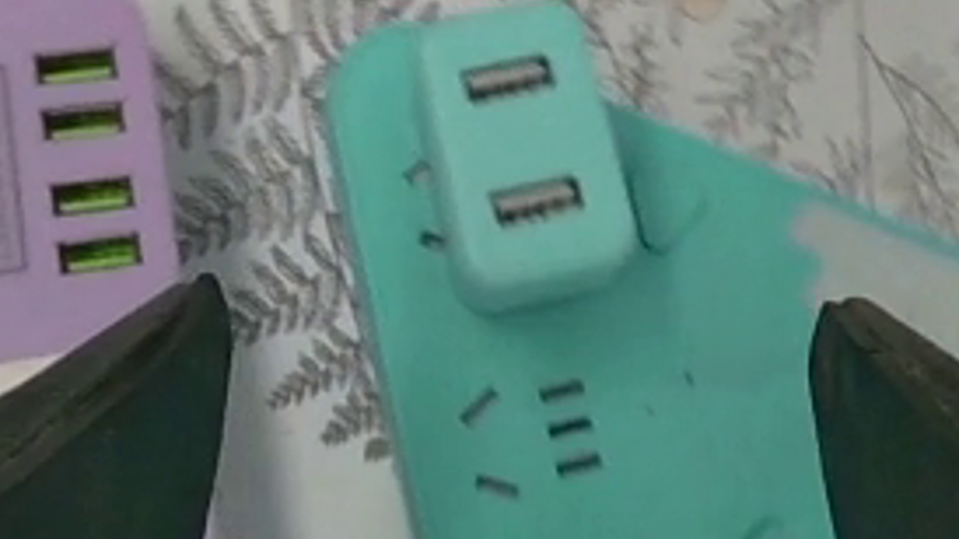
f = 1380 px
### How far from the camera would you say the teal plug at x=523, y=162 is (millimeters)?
About 195 millimeters

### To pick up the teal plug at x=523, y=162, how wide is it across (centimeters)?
About 2.6 centimeters

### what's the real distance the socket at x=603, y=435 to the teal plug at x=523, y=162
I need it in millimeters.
About 64 millimeters

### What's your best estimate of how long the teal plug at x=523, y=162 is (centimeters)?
About 4.3 centimeters

